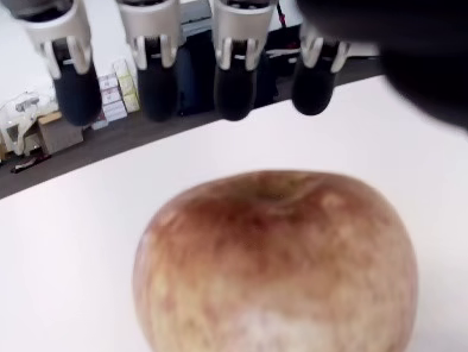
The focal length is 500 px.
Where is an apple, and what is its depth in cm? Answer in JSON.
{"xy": [274, 297], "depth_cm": 9.8}
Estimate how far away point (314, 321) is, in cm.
9.8
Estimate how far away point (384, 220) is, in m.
0.112
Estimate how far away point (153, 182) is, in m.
0.419
